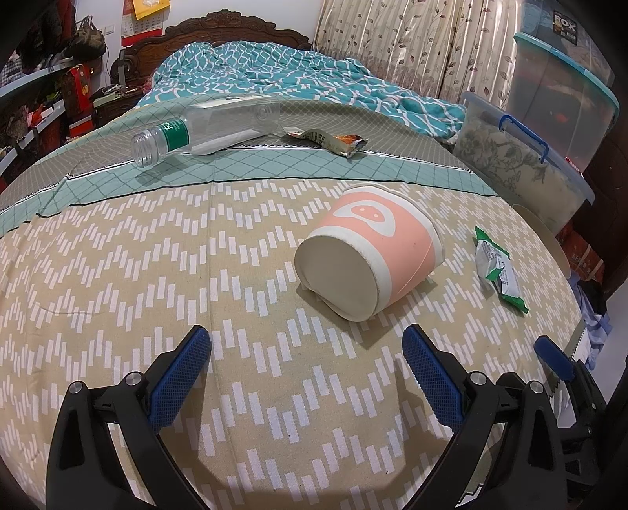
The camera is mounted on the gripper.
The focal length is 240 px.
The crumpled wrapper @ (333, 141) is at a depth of 0.286 m.
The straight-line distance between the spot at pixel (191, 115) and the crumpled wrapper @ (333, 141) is 0.180 m.
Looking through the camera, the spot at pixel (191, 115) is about 0.202 m away.
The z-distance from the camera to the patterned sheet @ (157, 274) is 0.133 m.
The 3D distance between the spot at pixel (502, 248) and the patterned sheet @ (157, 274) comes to 0.338 m.
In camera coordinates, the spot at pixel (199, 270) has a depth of 0.142 m.
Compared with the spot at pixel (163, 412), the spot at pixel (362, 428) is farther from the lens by 0.040 m.
